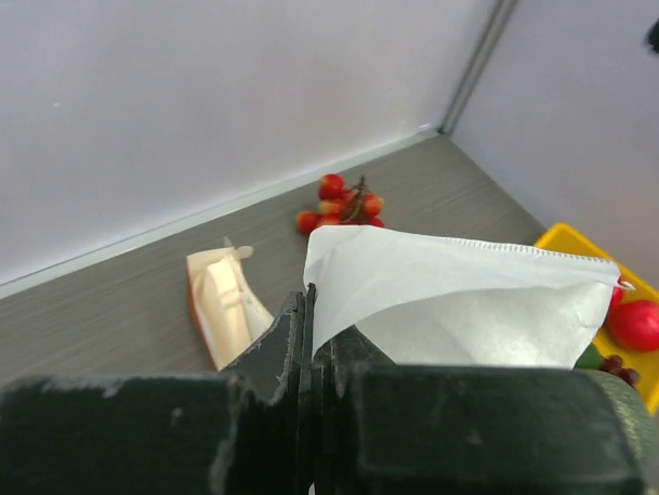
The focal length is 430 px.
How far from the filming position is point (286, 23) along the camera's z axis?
537 millimetres

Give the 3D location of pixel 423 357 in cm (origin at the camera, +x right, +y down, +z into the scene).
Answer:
(3.5, 4.1, 15.8)

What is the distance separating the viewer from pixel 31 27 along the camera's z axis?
386 millimetres

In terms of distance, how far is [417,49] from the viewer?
2.346ft

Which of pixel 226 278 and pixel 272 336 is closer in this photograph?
pixel 272 336

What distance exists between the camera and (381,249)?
14.4 cm

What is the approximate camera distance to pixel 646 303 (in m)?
0.631

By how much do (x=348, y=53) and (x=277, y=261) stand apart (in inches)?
12.93

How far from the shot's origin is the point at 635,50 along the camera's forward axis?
0.618 m

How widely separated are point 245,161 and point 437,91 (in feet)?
1.389

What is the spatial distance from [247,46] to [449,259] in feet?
1.573

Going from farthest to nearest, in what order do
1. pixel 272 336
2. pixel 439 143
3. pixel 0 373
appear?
pixel 439 143 > pixel 0 373 > pixel 272 336

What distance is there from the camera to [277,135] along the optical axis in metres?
0.674

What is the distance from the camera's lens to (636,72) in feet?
2.055

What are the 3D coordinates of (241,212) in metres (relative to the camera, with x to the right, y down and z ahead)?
(-0.144, -0.057, 0.699)

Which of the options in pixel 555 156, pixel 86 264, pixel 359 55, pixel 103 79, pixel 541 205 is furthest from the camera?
pixel 541 205

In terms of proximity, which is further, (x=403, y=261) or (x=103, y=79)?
(x=103, y=79)

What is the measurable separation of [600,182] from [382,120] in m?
0.393

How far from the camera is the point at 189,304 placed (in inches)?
23.02

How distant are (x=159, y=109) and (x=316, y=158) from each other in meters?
0.315

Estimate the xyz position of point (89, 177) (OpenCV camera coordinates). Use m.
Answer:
(-0.303, -0.089, 0.530)

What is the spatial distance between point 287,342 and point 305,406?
0.021 meters

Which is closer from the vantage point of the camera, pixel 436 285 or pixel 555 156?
pixel 436 285
